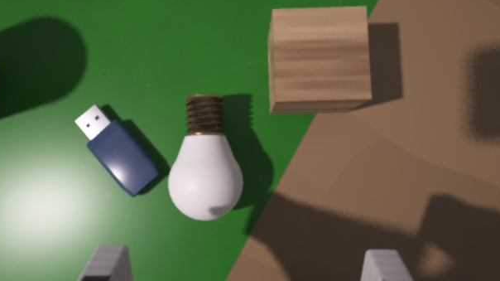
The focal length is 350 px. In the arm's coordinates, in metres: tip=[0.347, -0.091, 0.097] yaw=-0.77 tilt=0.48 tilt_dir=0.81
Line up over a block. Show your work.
Block: at (318, 60)
Going straight down, the gripper lands at: (247, 231)
Error right in the picture ~ 0.026 m
Error up in the picture ~ 0.070 m
Picture right, in the arm's axes = (cos(yaw), sin(yaw)) = (cos(-0.77), sin(-0.77)) = (0.718, -0.696)
Picture up, in the arm's axes = (-sin(yaw), cos(yaw)) = (0.696, 0.718)
Move = error right * picture right + error up * picture up = 0.026 * (0.718, -0.696) + 0.070 * (0.696, 0.718) = (0.067, 0.032) m
Goal = tip + move = (0.347, -0.091) + (0.067, 0.032) = (0.414, -0.059) m
Length of the move = sqrt(0.067**2 + 0.032**2) = 0.074 m
Lined up already (within 0.02 m)? 0.074 >= 0.02, so no
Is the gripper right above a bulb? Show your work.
Bulb: at (205, 163)
Going straight down, the gripper lands at: (247, 231)
Error right in the picture ~ -0.016 m
Error up in the picture ~ 0.031 m
Picture right, in the arm's axes = (cos(yaw), sin(yaw)) = (cos(-0.77), sin(-0.77)) = (0.718, -0.696)
Picture up, in the arm's axes = (-sin(yaw), cos(yaw)) = (0.696, 0.718)
Move = error right * picture right + error up * picture up = -0.016 * (0.718, -0.696) + 0.031 * (0.696, 0.718) = (0.010, 0.033) m
Goal = tip + move = (0.347, -0.091) + (0.010, 0.033) = (0.357, -0.058) m
Length of the move = sqrt(0.010**2 + 0.033**2) = 0.034 m
Lined up (within 0.02 m)? 0.034 >= 0.02, so no
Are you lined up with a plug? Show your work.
Plug: at (118, 151)
Going straight down, the gripper lands at: (247, 231)
Error right in the picture ~ -0.057 m
Error up in the picture ~ 0.036 m
Picture right, in the arm's axes = (cos(yaw), sin(yaw)) = (cos(-0.77), sin(-0.77)) = (0.718, -0.696)
Picture up, in the arm's axes = (-sin(yaw), cos(yaw)) = (0.696, 0.718)
Move = error right * picture right + error up * picture up = -0.057 * (0.718, -0.696) + 0.036 * (0.696, 0.718) = (-0.016, 0.066) m
Goal = tip + move = (0.347, -0.091) + (-0.016, 0.066) = (0.331, -0.025) m
Length of the move = sqrt((-0.016)**2 + 0.066**2) = 0.068 m
Lined up (within 0.02 m)? 0.068 >= 0.02, so no
